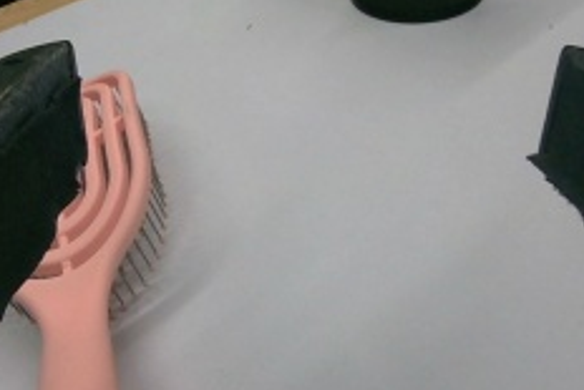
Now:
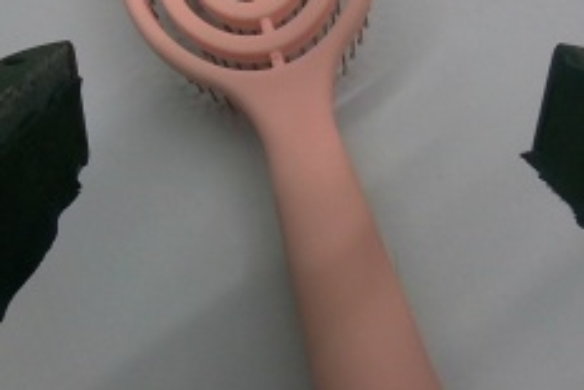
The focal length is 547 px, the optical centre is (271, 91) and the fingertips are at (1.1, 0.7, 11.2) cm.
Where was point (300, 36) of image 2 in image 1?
[86, 247]
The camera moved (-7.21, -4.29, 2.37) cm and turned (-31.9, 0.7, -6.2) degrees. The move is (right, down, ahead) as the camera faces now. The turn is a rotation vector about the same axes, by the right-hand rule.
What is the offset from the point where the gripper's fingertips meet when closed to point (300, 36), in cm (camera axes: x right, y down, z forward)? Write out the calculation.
In image 1: (86, 247)
Lens distortion: small
Corrected for the turn = (86, 247) rotated by (31.9, -0.7, 6.2) degrees = (77, -87)
Shift in x = 77 - 300 = -223 px
Pixels from centre = 77 - 271 = -194 px
Depth = (focal length × move right - pixels from centre × move ahead) / shift = (547 × (-7.21) - (-194) × 2.37) / (-223) = (-3943.87 - (-459.78)) / (-223) = -3484.09 / (-223) = 15.6 cm
Right of the camera = (x - centre x) × depth / focal length = (300 - 271) × 15.6 / 547 = 0.8 cm
Down from the camera = (y - centre y) × depth / focal length = (36 - 91) × 15.6 / 547 = -1.6 cm
From the fingertips = (right, down, depth) - fingertips = (0.8, -1.6, 15.6) - (1.1, 0.7, 11.2) = (-0.3, -2.3, 4.4) cm
If I closed now, would that point be between the fingertips? no
